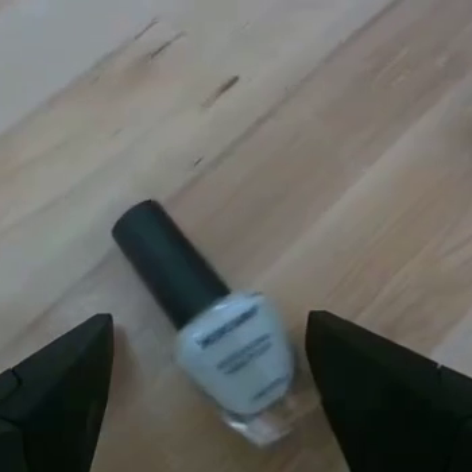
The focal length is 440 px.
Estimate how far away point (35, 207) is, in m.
0.129
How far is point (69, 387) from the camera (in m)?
0.073
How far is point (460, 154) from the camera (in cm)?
12.8
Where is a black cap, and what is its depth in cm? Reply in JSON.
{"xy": [186, 285], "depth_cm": 10.7}
